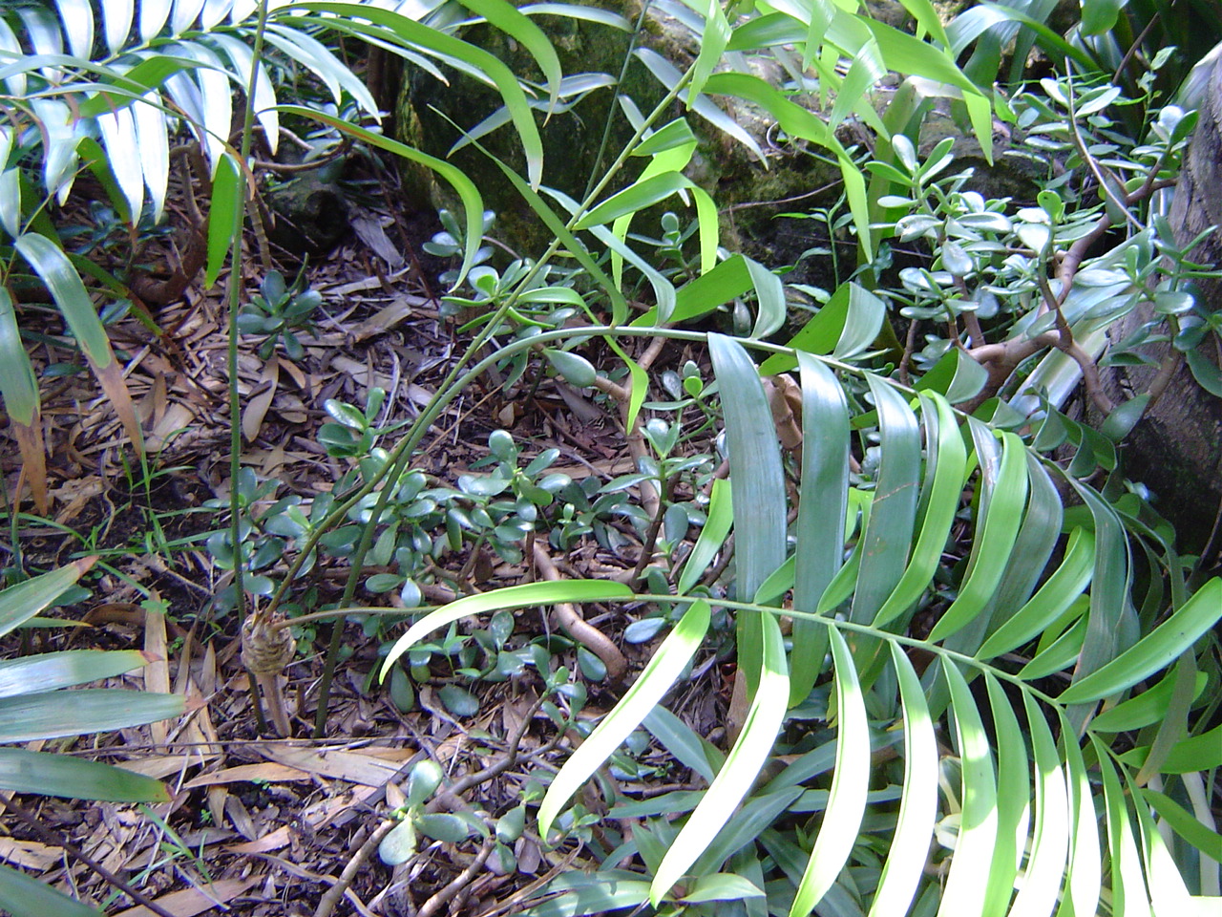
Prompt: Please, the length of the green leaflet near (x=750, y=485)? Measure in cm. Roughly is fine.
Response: 16 centimetres

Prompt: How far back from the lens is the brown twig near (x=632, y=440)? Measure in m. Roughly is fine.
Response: 0.71 metres

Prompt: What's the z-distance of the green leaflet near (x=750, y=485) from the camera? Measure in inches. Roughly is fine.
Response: 17 inches

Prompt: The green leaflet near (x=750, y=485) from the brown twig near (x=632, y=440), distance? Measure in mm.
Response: 274 millimetres

